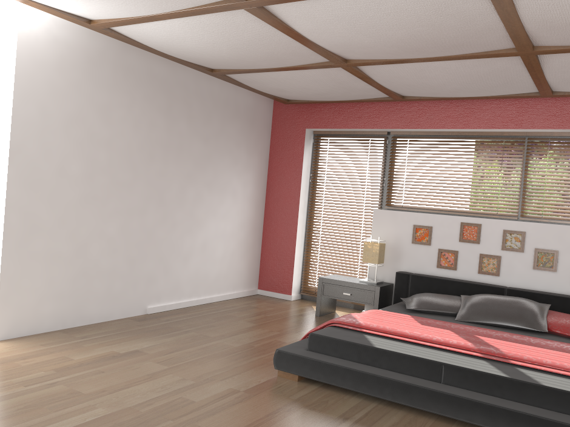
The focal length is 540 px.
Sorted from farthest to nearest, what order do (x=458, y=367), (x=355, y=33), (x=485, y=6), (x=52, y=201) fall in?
(x=52, y=201), (x=355, y=33), (x=458, y=367), (x=485, y=6)

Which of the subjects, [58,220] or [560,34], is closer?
[560,34]

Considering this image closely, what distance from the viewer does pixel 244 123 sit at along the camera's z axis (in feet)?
20.6

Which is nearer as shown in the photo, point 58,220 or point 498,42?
point 498,42

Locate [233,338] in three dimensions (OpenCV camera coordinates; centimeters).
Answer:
(-43, 106, 456)

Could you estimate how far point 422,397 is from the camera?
3.13 meters

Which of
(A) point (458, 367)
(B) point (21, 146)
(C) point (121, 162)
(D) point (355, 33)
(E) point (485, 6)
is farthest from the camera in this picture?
(C) point (121, 162)

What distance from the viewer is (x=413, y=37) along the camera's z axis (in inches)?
136

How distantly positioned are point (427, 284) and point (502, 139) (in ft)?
5.52

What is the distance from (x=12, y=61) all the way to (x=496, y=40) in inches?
133

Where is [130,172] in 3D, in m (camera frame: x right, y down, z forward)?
(-1.40, -0.37, 4.87)

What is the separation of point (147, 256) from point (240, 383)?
6.83ft

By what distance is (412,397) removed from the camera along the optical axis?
316 centimetres

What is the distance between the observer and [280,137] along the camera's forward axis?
6.71m

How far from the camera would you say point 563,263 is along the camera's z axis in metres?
4.95

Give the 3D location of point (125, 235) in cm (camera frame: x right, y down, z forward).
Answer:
(-145, 20, 488)

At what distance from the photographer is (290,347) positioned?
373 cm

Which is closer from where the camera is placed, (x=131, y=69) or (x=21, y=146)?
(x=21, y=146)

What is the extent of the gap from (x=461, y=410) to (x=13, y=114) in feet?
11.8

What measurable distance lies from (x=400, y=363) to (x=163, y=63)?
137 inches

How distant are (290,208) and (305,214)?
22cm

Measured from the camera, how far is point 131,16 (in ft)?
12.0

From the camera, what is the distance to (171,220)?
212 inches
